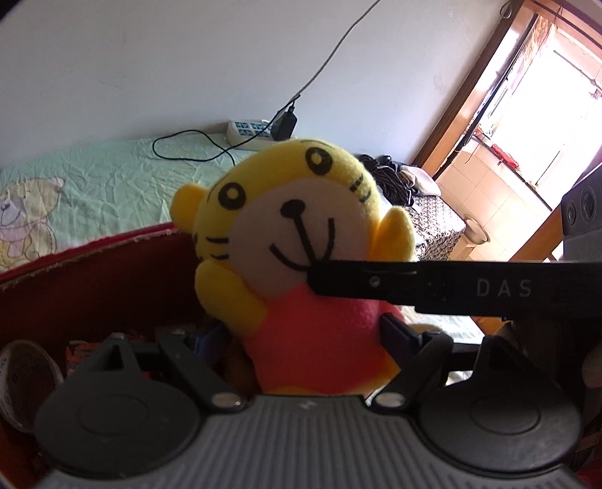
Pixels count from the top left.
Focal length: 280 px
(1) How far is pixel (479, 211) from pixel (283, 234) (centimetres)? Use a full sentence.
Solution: The estimated distance from pixel (283, 234) to pixel (479, 211) is 280.3 centimetres.
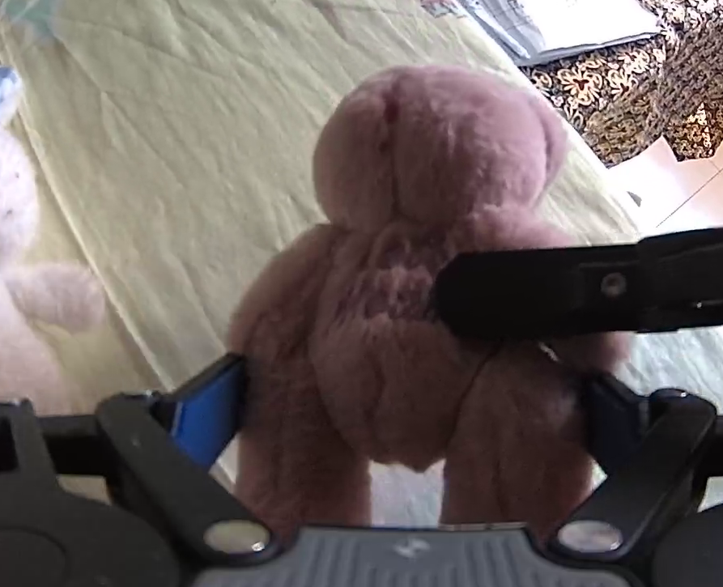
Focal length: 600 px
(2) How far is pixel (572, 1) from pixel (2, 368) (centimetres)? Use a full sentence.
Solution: The estimated distance from pixel (2, 368) to pixel (572, 1) is 52.9 centimetres.
